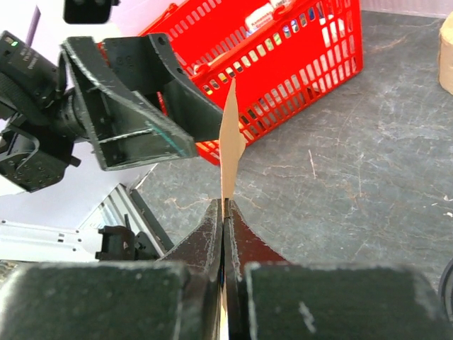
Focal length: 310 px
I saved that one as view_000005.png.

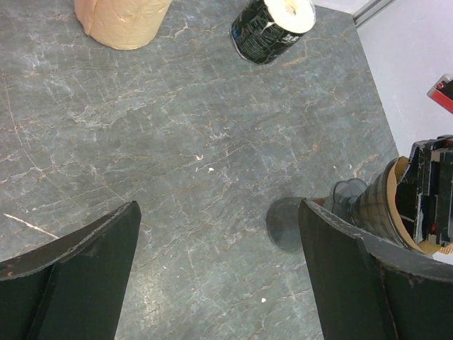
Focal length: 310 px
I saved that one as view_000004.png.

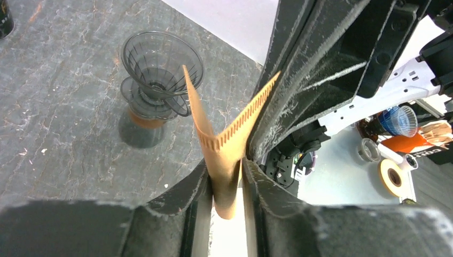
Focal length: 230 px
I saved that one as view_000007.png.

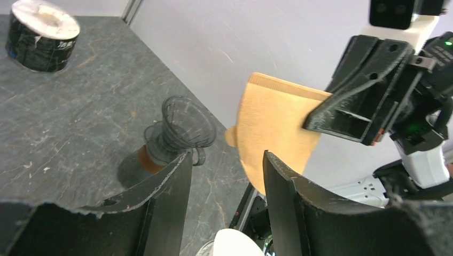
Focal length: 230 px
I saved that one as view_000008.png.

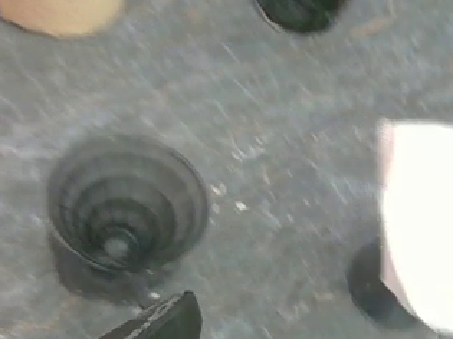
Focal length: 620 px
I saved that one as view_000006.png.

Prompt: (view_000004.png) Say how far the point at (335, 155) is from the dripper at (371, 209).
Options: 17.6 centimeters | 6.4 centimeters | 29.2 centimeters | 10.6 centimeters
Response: 29.2 centimeters

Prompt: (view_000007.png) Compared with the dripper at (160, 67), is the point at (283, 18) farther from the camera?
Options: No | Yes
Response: No

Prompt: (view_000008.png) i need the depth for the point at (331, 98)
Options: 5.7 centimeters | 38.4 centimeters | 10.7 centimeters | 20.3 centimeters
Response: 20.3 centimeters

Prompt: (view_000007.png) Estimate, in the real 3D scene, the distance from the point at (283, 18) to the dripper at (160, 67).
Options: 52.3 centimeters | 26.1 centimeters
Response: 26.1 centimeters

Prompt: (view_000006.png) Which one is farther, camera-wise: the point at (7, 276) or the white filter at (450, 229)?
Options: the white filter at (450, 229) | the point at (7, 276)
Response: the point at (7, 276)

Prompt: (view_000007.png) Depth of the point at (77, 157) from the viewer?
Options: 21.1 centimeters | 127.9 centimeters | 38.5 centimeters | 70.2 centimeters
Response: 38.5 centimeters

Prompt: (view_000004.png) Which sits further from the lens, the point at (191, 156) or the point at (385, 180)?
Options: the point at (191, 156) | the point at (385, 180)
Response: the point at (191, 156)

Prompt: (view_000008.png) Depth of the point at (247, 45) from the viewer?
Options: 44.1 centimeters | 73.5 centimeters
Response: 73.5 centimeters

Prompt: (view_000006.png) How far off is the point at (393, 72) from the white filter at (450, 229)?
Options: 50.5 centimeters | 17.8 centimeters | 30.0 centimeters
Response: 50.5 centimeters

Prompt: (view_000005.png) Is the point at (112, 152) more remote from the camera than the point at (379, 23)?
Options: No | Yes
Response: No

